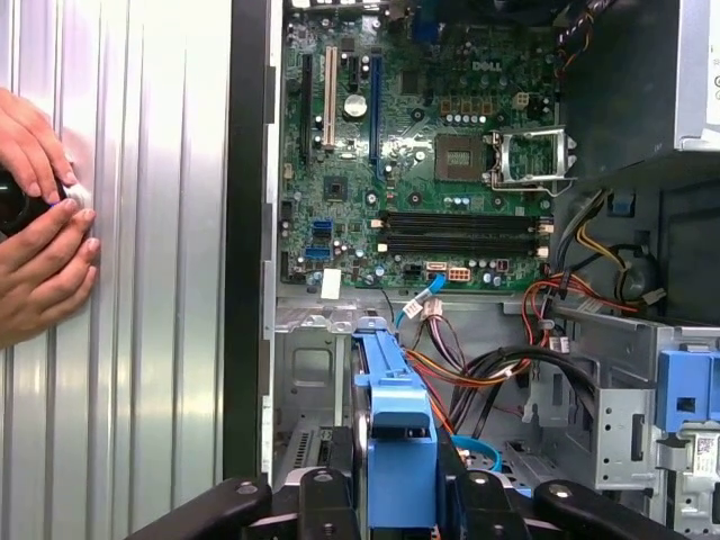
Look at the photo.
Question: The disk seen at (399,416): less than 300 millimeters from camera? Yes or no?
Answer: Yes

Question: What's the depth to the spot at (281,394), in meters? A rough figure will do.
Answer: Somewhere near 0.42 meters.

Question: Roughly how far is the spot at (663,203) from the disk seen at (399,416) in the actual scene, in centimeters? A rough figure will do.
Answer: 41 centimeters or so.

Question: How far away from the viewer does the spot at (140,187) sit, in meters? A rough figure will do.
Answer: 0.41 meters, roughly.

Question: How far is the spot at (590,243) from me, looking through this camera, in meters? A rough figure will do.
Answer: It's roughly 0.37 meters from the lens.

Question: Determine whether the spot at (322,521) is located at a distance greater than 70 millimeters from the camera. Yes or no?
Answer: Yes

